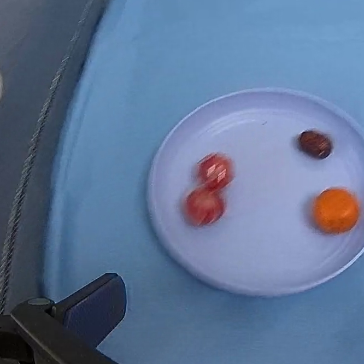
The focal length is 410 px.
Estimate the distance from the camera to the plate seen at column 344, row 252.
29.5 centimeters
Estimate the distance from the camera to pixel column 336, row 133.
34.9 centimeters
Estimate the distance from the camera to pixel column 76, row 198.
36.5 centimeters
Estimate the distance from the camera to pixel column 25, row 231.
32.4 centimeters
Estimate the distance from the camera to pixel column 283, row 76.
41.4 centimeters
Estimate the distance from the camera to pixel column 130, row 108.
41.7 centimeters
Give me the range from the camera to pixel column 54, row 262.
32.6 centimeters
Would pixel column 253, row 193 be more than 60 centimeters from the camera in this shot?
Nope
